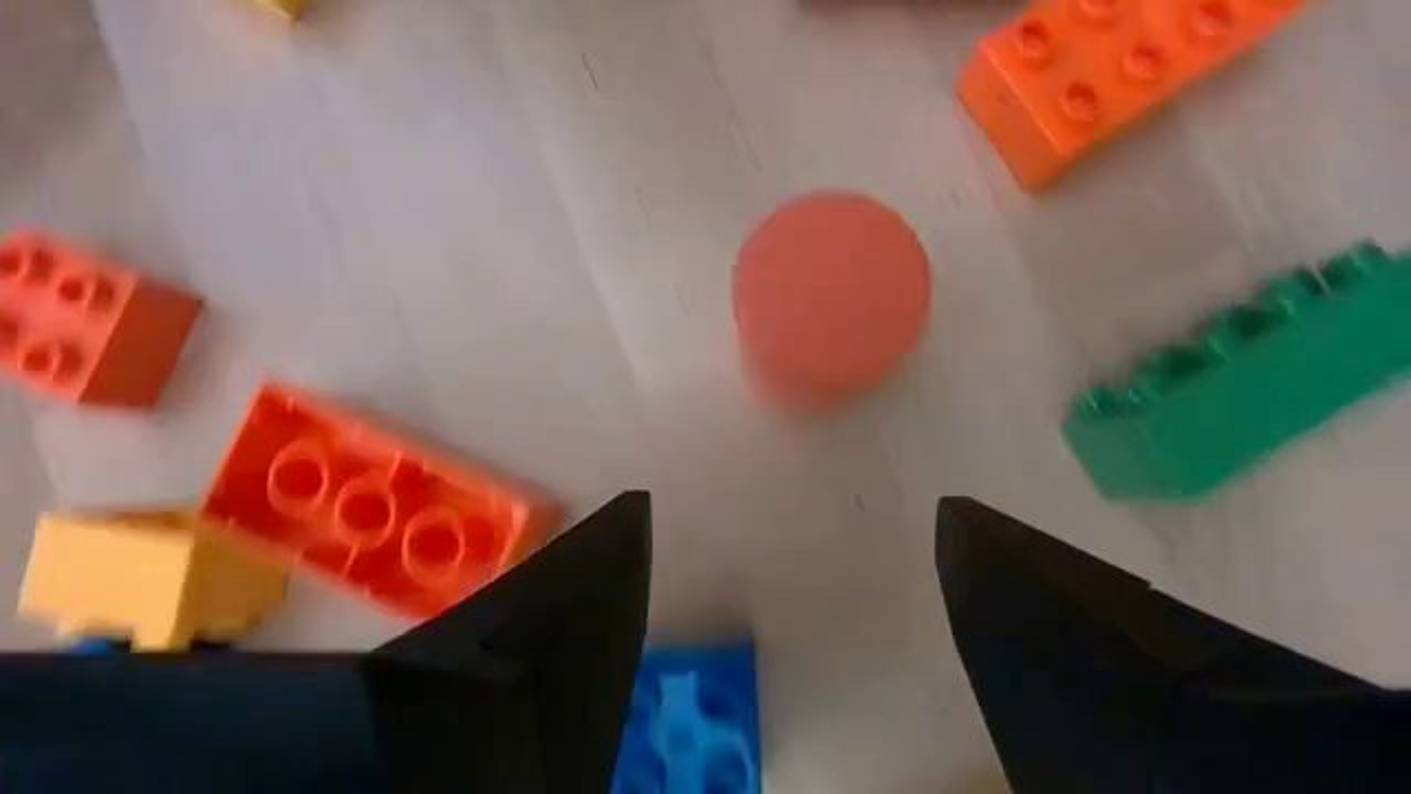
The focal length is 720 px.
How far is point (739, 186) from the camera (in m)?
0.17
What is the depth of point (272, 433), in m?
0.15
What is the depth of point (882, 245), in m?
0.10
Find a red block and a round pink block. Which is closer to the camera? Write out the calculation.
Red block: pixel (378, 497), depth ~ 14.5 cm
Round pink block: pixel (832, 296), depth ~ 10.4 cm
Depths: 10.4 < 14.5
Answer: round pink block
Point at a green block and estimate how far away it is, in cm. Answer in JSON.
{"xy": [1246, 378], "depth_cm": 12.6}
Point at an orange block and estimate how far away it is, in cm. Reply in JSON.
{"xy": [1114, 80], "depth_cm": 14.6}
